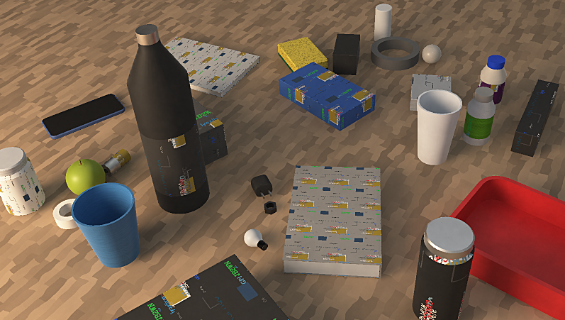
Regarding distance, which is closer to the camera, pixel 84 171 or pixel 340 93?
pixel 84 171

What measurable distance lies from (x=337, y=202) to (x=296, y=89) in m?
0.316

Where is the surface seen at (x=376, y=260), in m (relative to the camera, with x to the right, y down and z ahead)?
(0.133, 0.141, 0.844)

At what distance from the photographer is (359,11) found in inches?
58.13

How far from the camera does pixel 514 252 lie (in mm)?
875

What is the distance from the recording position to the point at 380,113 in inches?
45.42

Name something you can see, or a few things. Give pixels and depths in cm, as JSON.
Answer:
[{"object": "box", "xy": [534, 118], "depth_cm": 104.5}, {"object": "jar", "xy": [443, 271], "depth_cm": 71.2}, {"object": "cup", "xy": [437, 125], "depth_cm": 96.8}]

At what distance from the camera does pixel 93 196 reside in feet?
2.916

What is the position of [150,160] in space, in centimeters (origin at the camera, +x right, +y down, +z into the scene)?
(-20.2, 0.1, 91.8)

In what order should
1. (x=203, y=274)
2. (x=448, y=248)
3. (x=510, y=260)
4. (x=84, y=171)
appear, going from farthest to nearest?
(x=84, y=171)
(x=510, y=260)
(x=203, y=274)
(x=448, y=248)

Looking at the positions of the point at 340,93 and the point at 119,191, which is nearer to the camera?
the point at 119,191

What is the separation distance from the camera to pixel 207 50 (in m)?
1.353

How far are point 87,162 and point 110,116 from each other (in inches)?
8.29

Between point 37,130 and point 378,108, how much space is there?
67.2 cm

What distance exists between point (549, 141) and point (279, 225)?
51.1cm

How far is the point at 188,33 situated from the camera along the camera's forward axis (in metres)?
1.441

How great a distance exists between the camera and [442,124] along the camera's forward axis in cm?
96.6

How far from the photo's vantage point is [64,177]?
1063 mm
